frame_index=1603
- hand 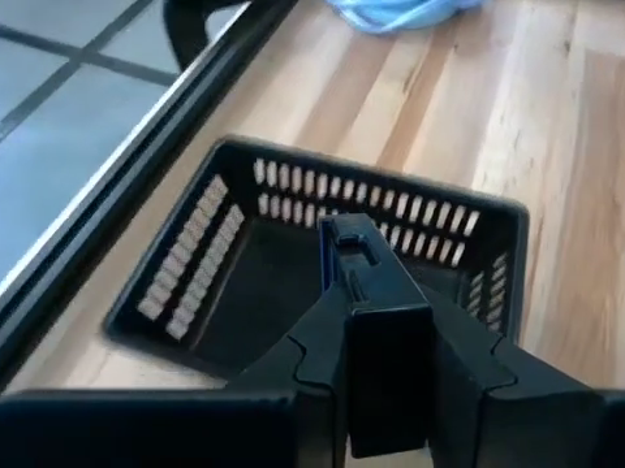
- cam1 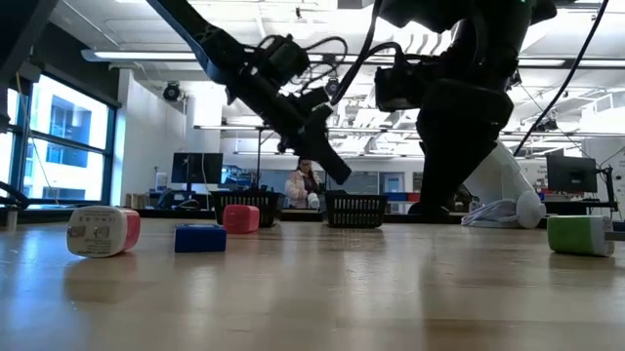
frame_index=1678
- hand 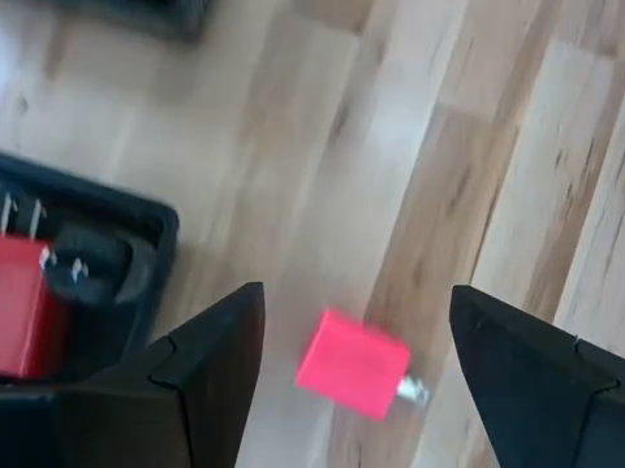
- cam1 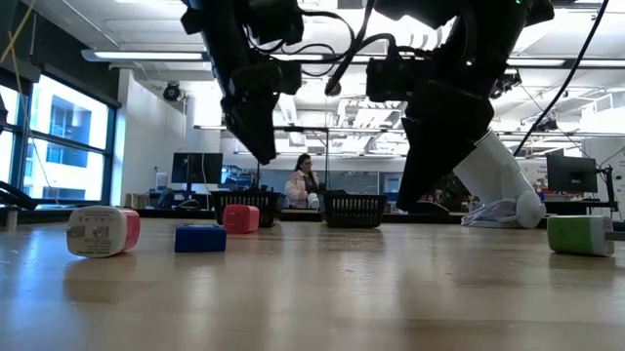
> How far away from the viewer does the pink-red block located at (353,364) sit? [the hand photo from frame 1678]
0.168 m
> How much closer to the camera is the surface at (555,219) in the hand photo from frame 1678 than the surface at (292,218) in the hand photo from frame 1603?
0.042 m
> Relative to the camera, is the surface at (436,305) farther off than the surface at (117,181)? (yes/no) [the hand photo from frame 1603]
no
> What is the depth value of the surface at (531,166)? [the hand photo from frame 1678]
0.203 m
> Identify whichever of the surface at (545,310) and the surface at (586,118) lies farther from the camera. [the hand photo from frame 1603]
the surface at (586,118)
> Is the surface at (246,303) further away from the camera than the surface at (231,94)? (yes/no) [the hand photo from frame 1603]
no
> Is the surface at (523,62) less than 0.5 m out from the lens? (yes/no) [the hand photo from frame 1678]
yes
